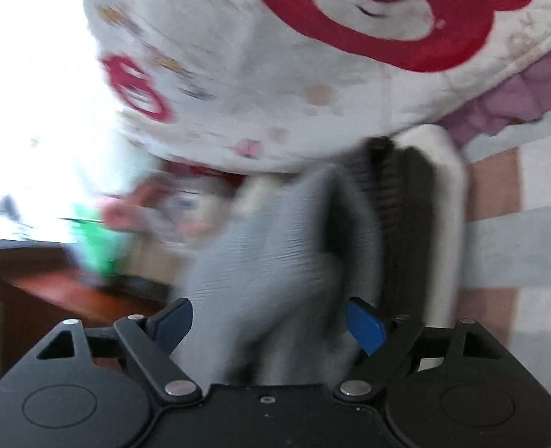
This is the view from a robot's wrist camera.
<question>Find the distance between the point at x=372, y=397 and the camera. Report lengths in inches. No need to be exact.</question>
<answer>Its depth is about 2 in.</answer>
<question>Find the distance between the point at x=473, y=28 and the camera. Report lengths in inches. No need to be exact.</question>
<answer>Its depth is about 7 in.</answer>
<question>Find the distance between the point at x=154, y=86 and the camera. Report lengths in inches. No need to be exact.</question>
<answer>Its depth is about 20 in.</answer>
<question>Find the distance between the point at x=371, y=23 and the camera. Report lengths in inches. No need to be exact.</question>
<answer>Its depth is about 9 in.</answer>
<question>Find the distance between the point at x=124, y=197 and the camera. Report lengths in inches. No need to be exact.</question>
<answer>Its depth is about 24 in.</answer>
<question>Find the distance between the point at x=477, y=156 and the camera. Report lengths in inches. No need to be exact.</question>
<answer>Its depth is about 10 in.</answer>
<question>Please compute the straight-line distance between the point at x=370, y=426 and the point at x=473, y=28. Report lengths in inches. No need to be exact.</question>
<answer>I'd say 12 in.</answer>
